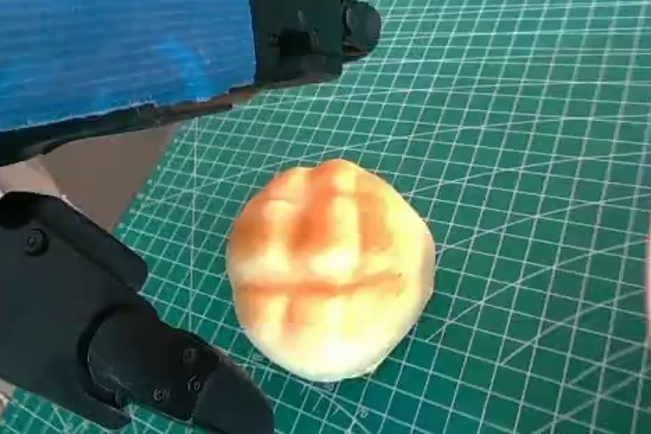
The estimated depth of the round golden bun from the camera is 0.180 meters.
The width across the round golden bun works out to 0.073 meters.
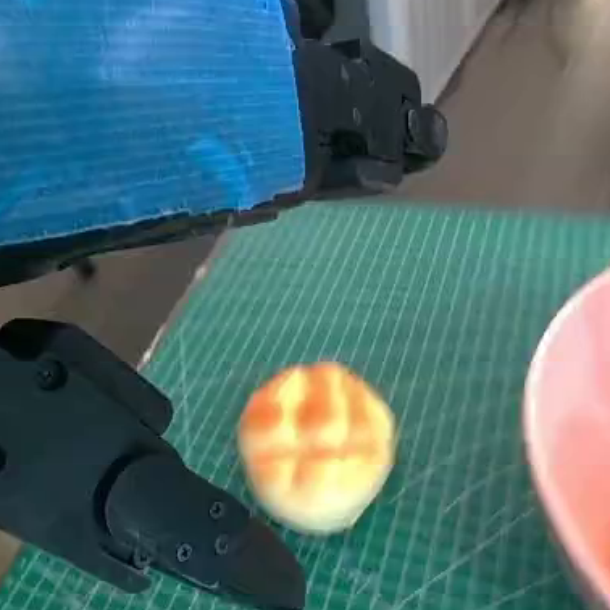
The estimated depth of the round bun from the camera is 0.285 meters.
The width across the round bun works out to 0.075 meters.
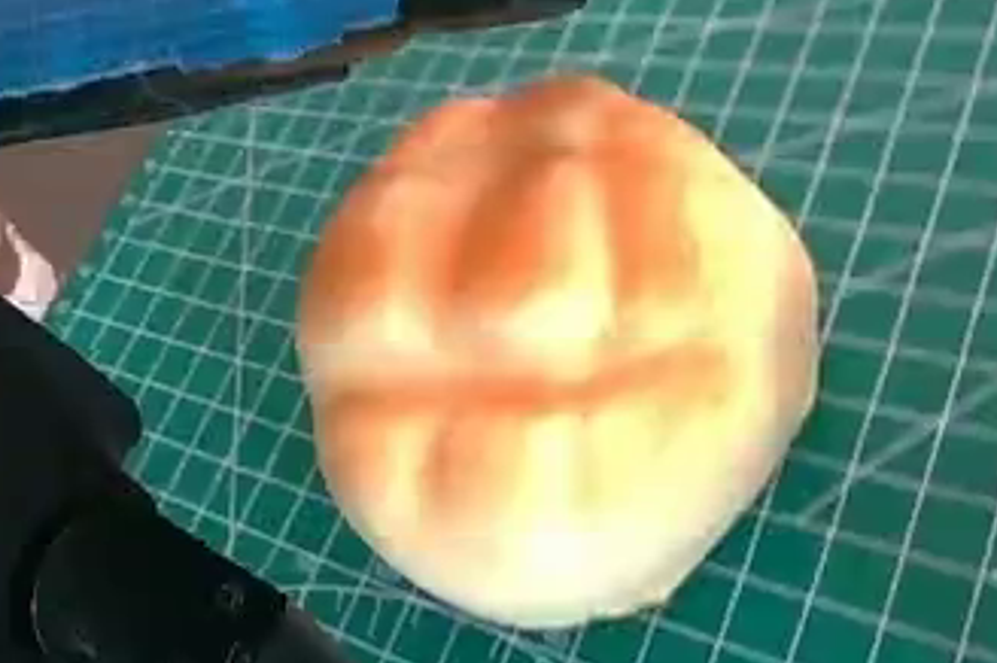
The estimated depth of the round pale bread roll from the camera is 0.153 meters.
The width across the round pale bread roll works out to 0.072 meters.
